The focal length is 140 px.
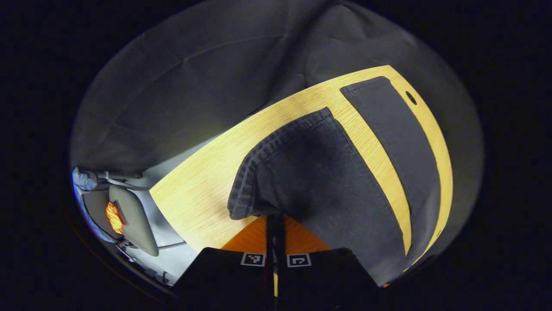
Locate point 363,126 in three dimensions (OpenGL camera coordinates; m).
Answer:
(0.146, 0.058, -0.192)

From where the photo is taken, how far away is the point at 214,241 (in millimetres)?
142

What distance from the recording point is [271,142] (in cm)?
17.1

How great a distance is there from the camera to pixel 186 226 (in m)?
0.140

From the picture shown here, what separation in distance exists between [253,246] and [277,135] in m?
0.142

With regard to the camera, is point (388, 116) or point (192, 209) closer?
point (192, 209)

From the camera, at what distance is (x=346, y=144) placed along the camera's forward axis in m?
0.181

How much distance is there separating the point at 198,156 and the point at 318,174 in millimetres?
160

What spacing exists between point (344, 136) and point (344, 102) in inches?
2.94

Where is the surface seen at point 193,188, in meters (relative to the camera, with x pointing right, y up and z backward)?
(-0.106, -0.046, -0.152)

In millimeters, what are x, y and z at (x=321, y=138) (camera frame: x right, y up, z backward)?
(61, 29, -179)

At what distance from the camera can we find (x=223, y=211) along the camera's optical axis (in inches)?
6.01

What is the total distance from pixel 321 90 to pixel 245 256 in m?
0.254

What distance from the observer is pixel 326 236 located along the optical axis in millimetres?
155

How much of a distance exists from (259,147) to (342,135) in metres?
0.119

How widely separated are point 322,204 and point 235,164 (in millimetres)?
126

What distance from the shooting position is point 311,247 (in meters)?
0.075

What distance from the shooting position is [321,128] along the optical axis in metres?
0.182

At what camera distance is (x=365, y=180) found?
0.570ft
